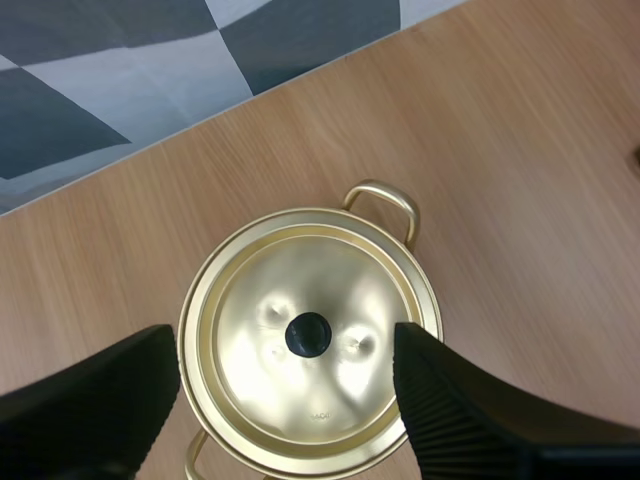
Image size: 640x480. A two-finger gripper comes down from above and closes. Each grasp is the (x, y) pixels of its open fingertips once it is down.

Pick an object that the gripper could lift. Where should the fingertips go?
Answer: [[310, 374], [315, 298]]

